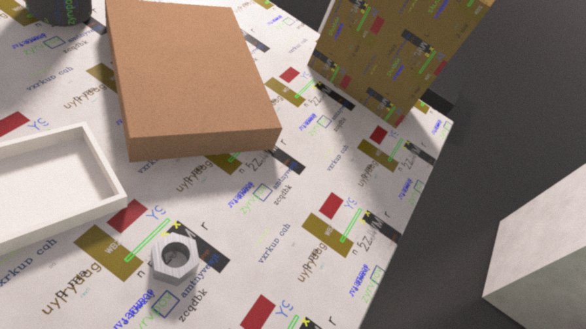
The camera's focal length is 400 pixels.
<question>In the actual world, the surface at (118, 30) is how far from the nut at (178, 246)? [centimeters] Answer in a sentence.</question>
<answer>It's about 27.3cm.</answer>
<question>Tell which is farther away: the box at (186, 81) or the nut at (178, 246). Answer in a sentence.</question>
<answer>The box is more distant.</answer>
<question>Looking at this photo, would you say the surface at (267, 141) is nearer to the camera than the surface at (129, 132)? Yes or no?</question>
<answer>no</answer>
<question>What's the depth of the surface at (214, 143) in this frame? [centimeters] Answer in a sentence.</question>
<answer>Its depth is about 44.3cm.</answer>
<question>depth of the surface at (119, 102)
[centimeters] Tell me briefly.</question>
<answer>Roughly 45.8cm from the viewpoint.</answer>
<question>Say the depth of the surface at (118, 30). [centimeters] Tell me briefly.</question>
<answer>47.3cm or so.</answer>
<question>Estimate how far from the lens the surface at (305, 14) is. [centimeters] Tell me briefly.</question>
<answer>Somewhere near 207.7cm.</answer>
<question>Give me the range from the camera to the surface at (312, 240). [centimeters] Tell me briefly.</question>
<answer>Approximately 43.5cm.</answer>
